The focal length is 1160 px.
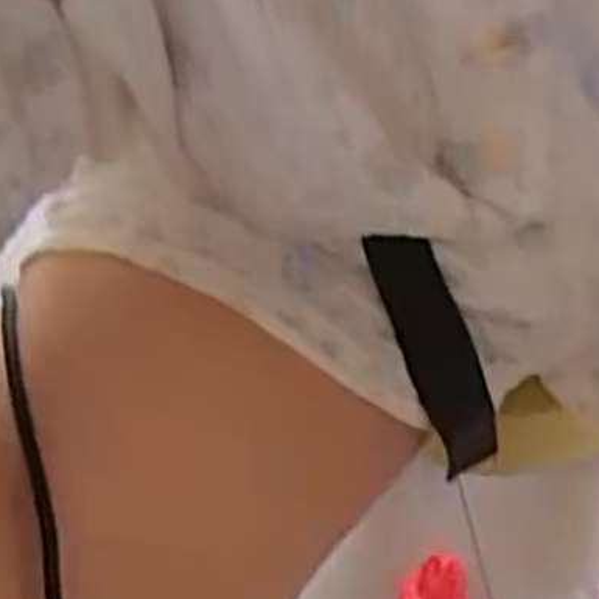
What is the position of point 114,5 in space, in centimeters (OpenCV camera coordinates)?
(-4.7, -7.5, 32.1)

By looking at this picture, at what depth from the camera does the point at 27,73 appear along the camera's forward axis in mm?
340

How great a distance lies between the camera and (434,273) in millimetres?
477

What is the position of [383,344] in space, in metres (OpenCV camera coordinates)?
(0.037, 0.020, 0.512)

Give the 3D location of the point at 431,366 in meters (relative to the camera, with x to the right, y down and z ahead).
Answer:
(0.059, 0.030, 0.519)

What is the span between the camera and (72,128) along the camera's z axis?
0.370 m

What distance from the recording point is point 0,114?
1.106 ft

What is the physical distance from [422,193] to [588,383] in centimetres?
25.8

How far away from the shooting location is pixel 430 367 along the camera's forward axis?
51.9cm

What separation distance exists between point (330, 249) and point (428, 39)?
6.53 inches

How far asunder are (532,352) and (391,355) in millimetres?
77

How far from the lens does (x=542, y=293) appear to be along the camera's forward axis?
1.603 ft

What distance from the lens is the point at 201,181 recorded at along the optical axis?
49.7 cm

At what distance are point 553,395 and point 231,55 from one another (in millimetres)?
327

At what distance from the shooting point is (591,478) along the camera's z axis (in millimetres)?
870

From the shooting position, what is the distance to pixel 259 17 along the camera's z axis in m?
0.310

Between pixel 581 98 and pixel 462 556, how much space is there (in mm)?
549
